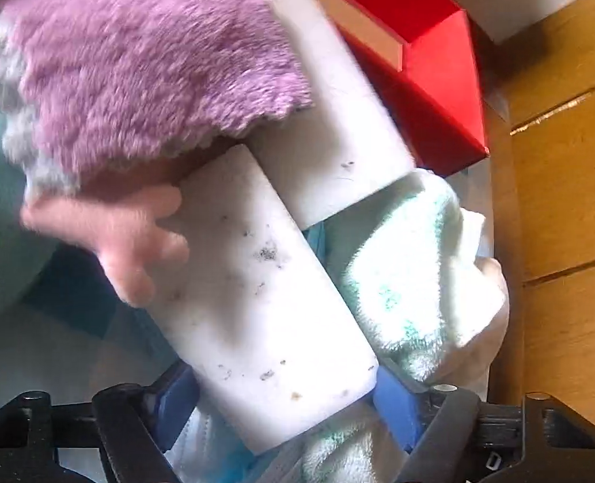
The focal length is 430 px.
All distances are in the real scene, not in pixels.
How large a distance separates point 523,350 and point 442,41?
51.1 cm

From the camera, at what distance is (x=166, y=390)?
0.105m

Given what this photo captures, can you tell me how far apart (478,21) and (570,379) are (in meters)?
1.006

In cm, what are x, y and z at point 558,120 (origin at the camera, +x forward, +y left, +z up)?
(76.6, -55.0, 26.5)

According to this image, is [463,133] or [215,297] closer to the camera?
[215,297]

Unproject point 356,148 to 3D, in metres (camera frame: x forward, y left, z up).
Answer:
(0.148, -0.021, 0.033)

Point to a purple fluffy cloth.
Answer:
[152,70]

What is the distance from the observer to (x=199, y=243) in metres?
0.127

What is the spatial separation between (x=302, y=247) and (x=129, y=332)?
0.073 meters

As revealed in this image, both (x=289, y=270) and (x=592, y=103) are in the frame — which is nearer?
(x=289, y=270)

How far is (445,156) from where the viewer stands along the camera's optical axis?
0.238 m

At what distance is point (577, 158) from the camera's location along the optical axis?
0.684m

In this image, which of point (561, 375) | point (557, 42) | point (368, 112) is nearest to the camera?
point (368, 112)

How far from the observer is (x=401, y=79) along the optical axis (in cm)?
19.7

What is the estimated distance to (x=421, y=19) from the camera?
33.4 centimetres

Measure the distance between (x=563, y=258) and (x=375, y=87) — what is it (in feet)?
1.963

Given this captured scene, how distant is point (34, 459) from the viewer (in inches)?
2.33

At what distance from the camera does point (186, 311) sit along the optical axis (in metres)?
0.126

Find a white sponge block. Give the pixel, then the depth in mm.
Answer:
(268, 300), 129 mm
